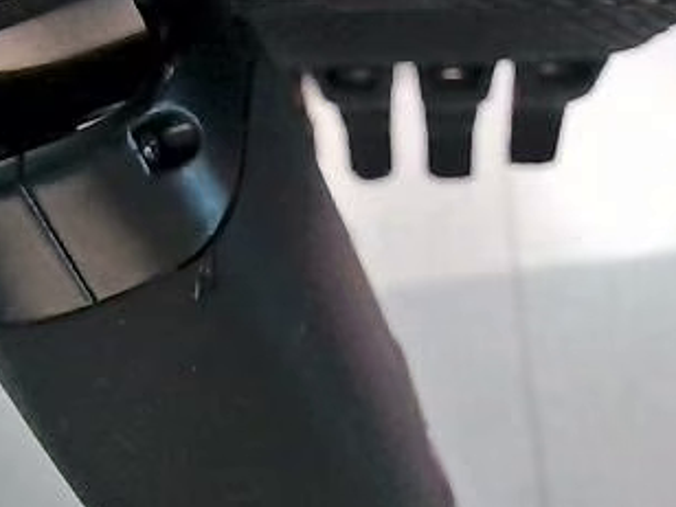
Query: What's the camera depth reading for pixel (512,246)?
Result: approximately 22.9 inches
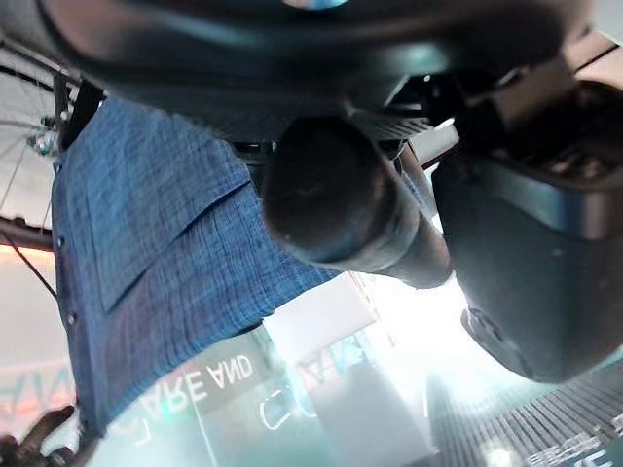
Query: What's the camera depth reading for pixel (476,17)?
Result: approximately 1.6 inches
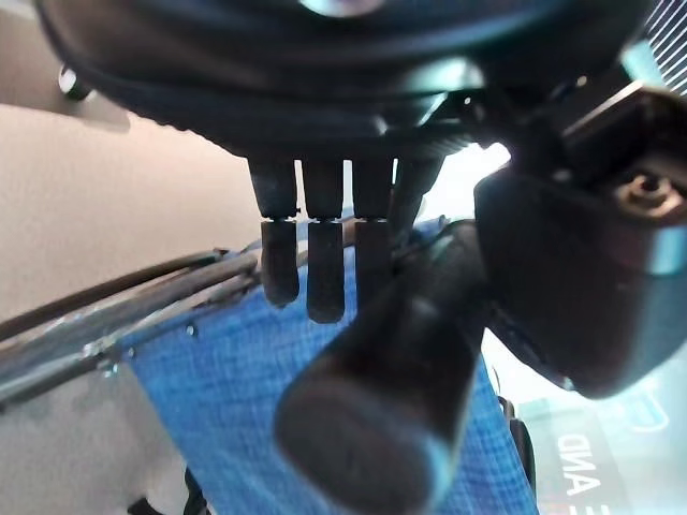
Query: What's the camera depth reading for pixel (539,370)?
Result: approximately 2.6 inches
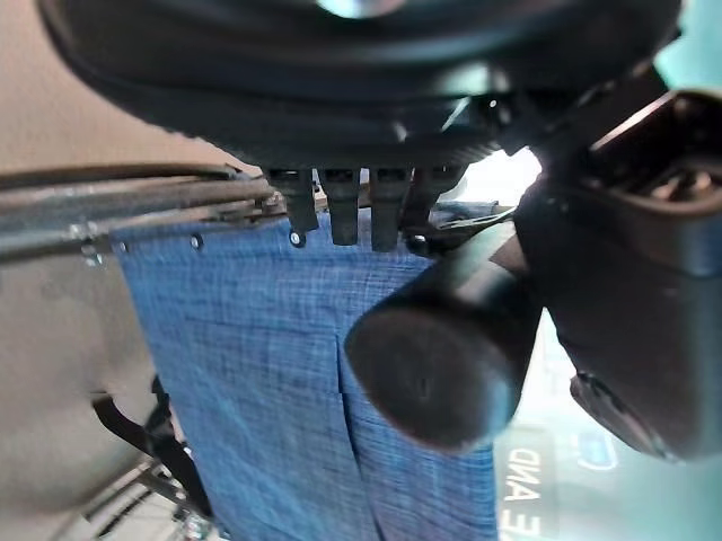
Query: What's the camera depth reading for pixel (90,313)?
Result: approximately 23.4 inches
